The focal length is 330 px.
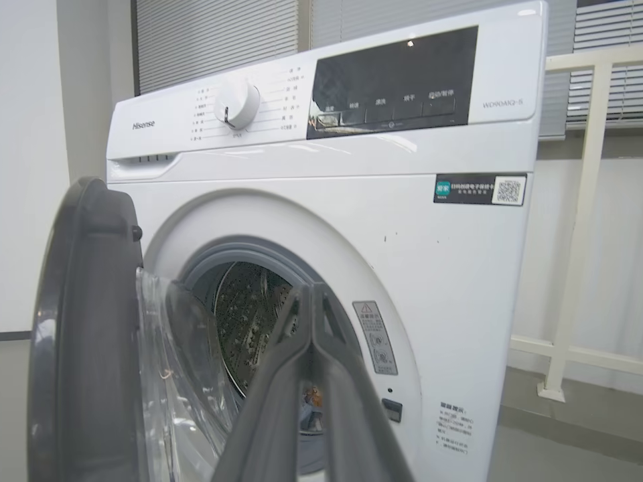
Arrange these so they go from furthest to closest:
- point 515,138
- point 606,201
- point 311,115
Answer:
point 606,201
point 311,115
point 515,138

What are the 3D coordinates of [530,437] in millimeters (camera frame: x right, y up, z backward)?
(550, -518, -885)

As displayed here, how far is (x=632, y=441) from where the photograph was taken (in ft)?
2.636

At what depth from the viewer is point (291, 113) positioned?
0.969 feet

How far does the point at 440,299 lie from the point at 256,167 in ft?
0.661

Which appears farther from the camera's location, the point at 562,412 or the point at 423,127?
the point at 562,412

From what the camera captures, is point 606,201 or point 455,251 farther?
point 606,201

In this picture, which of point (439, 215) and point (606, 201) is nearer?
point (439, 215)

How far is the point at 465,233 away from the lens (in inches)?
9.60

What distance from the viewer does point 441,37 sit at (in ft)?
0.792

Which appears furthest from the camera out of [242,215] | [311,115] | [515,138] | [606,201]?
[606,201]

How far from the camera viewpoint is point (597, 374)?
975 millimetres

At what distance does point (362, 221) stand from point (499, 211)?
0.324ft

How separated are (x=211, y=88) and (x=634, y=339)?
1150mm

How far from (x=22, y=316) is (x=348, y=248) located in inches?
70.56

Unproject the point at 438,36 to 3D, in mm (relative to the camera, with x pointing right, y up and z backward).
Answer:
(85, 149, -242)

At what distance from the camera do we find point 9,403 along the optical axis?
0.945 meters

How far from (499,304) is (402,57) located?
0.197 m

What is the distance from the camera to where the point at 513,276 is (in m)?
0.237

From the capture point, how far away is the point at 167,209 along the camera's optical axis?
0.377 meters

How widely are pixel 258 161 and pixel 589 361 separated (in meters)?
1.040

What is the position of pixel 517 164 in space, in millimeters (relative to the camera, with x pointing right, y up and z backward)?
(130, 51, -226)

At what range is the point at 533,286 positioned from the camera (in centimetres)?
95.3
